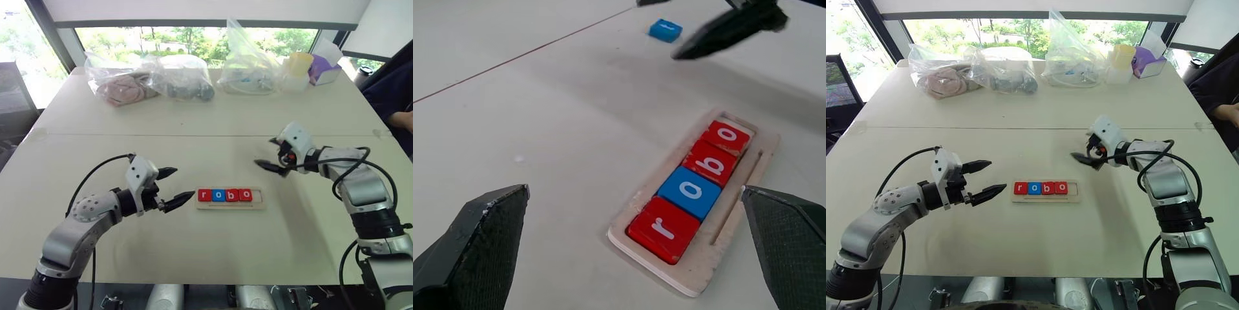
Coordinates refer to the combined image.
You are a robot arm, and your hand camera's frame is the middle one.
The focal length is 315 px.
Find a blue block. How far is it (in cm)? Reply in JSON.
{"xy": [666, 30], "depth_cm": 34.9}
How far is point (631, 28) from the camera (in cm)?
35.8
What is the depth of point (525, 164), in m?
0.20
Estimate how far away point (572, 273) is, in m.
0.16
